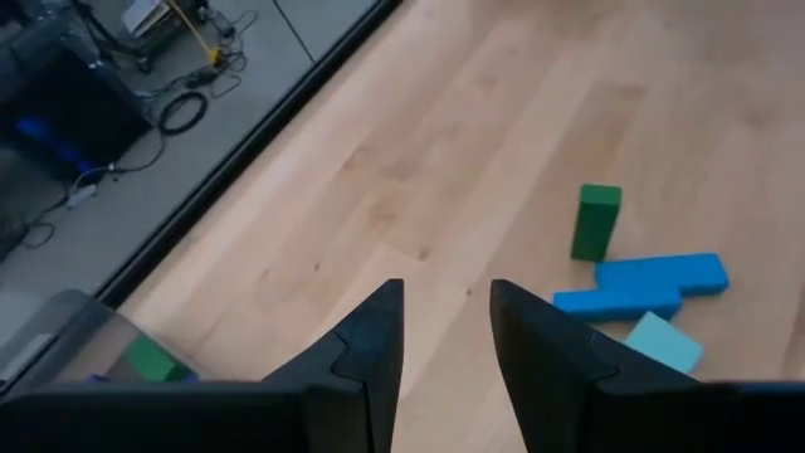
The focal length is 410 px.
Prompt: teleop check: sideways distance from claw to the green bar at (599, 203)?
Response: 10.7 cm right

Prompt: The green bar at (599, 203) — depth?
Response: 24.7 cm

